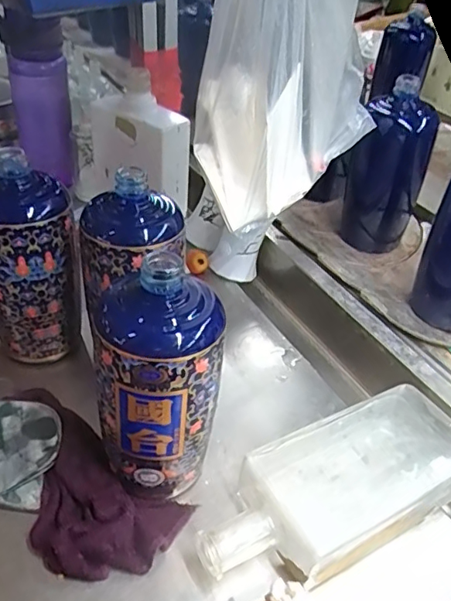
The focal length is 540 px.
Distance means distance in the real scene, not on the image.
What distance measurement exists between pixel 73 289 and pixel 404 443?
30.2cm

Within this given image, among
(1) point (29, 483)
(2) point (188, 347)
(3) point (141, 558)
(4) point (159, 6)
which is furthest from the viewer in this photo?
(4) point (159, 6)

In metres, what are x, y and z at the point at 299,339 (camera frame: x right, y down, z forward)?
(0.084, 0.044, 0.603)

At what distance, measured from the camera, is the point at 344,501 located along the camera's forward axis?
0.37 metres

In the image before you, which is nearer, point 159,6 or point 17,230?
point 17,230

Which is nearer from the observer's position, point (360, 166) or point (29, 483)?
point (29, 483)

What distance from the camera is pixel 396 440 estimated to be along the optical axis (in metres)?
0.41

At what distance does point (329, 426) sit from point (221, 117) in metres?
0.25

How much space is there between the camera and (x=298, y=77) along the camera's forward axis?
429 millimetres

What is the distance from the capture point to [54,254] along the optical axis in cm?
43.8

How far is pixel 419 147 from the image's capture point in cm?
58.8

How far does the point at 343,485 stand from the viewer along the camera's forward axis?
377 millimetres

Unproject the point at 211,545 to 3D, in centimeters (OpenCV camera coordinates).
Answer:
(-0.9, 16.0, 34.5)

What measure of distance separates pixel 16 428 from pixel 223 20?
338 millimetres

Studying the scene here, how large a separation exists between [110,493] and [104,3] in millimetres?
434

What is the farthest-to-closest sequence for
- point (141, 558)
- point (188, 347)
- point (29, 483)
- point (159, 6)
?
point (159, 6) → point (29, 483) → point (141, 558) → point (188, 347)

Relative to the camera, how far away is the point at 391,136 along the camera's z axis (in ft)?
1.91

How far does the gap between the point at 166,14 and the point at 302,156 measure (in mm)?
222

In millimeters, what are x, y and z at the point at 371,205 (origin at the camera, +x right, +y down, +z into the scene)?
(171, -111, 631)

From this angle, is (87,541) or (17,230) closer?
(87,541)

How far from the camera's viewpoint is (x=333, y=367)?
22.56 inches

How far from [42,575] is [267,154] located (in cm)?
33.6

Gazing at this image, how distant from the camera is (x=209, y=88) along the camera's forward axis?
41.1 cm
